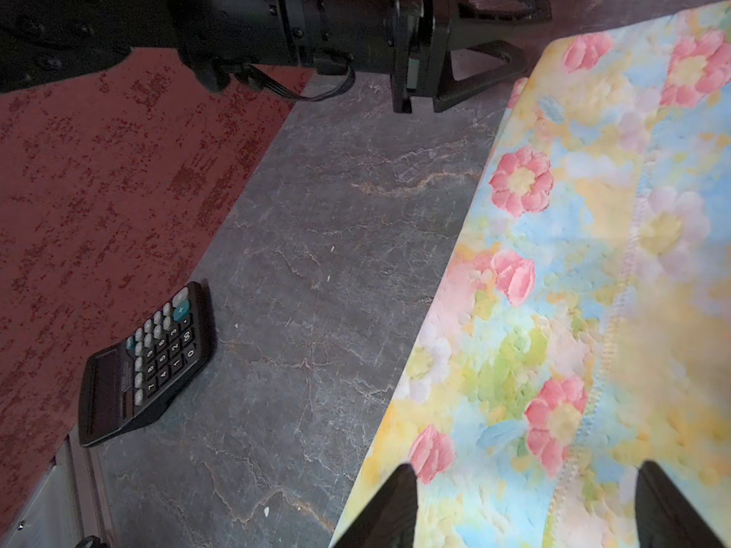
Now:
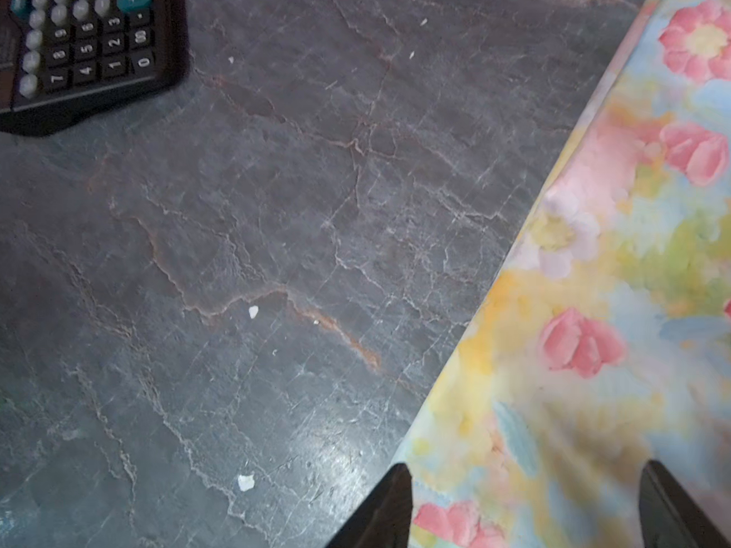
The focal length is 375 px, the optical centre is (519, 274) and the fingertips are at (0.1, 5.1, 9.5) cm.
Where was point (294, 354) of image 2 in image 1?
[291, 537]
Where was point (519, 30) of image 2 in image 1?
[387, 229]
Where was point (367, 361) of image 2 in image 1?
[329, 530]
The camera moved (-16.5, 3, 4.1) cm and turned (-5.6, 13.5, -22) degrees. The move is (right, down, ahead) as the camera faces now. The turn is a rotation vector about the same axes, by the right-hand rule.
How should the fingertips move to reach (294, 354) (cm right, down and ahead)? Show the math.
Same point in image 1: (291, 537)
Lens distortion: small
Without the rotation = (291, 537) rotated by (5.6, -13.5, 22) degrees = (69, 401)
Disparity in x = 69 - 294 = -225 px
Pixels from centre = 69 - 519 = -450 px
Depth = (focal length * move right - pixels from centre * move ahead) / disparity = (375 * (-16.5) - (-450) * 4.1) / (-225) = (-6187.5 - (-1845)) / (-225) = -4342.5 / (-225) = 19.3 cm
Right of the camera ~ -11.6 cm
Down from the camera ~ 3.8 cm
Offset = (right, down, depth) - fingertips = (-11.6, 3.8, 19.3) - (0.1, 5.1, 9.5) = (-11.7, -1.3, 9.8) cm
Would closing now pinch that exact spot? no
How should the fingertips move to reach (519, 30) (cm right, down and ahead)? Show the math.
Same point in image 1: (387, 229)
Lens distortion: small
Without the rotation = (387, 229) rotated by (5.6, -13.5, 22) degrees = (313, 113)
Disparity in x = 313 - 519 = -206 px
Pixels from centre = 313 - 519 = -206 px
Depth = (focal length * move right - pixels from centre * move ahead) / disparity = (375 * (-16.5) - (-206) * 4.1) / (-206) = (-6187.5 - (-844.6)) / (-206) = -5342.9 / (-206) = 25.9 cm
Right of the camera ~ 0.0 cm
Down from the camera ~ -15.8 cm
Offset = (right, down, depth) - fingertips = (0.0, -15.8, 25.9) - (0.1, 5.1, 9.5) = (-0.1, -20.9, 16.4) cm
Would closing now pinch that exact spot? no
